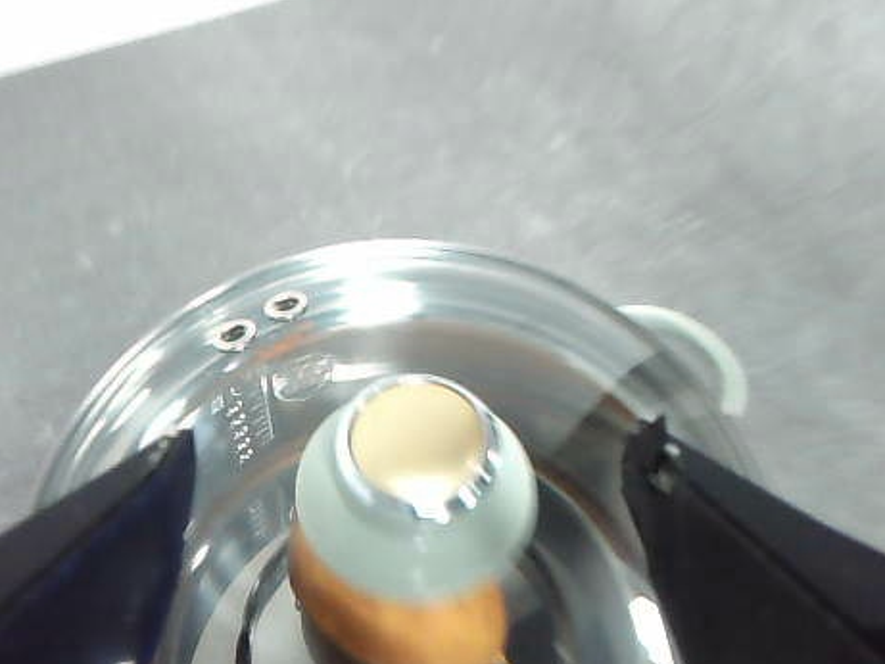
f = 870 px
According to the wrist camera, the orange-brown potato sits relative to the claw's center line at 12.5 centimeters down.
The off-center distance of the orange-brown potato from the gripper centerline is 0.6 centimeters to the right.
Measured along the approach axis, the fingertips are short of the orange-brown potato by 9.2 centimeters.
